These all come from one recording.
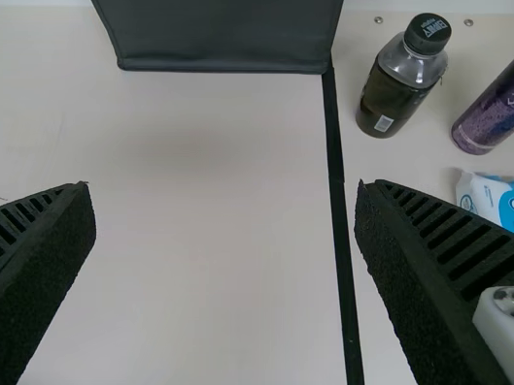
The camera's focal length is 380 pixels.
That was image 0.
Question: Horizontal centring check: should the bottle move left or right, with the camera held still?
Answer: left

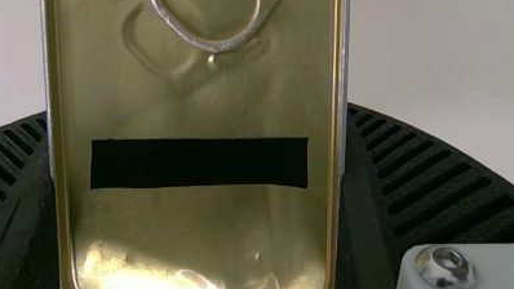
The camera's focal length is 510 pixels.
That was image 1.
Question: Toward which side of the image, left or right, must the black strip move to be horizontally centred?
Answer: right

